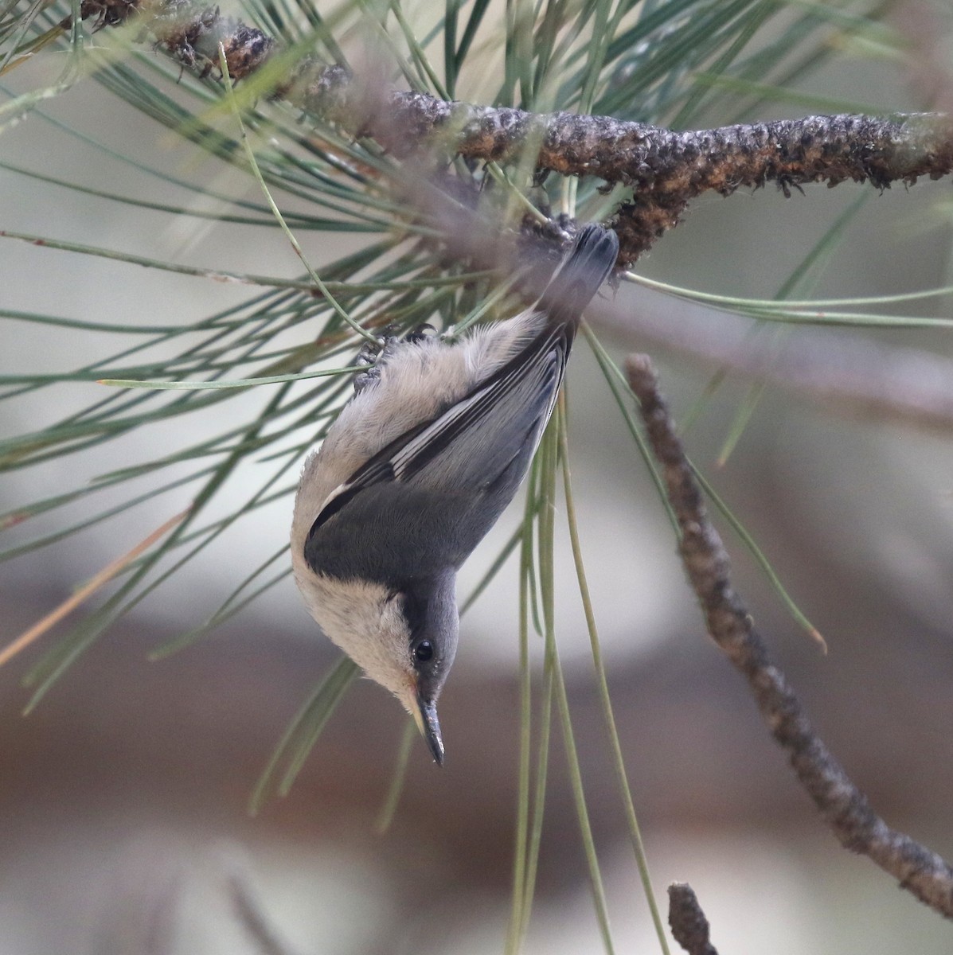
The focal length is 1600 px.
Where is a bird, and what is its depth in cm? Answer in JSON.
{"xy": [429, 479], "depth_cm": 28.5}
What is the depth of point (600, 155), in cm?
21.3
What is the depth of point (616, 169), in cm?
21.3
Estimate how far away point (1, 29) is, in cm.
21.2
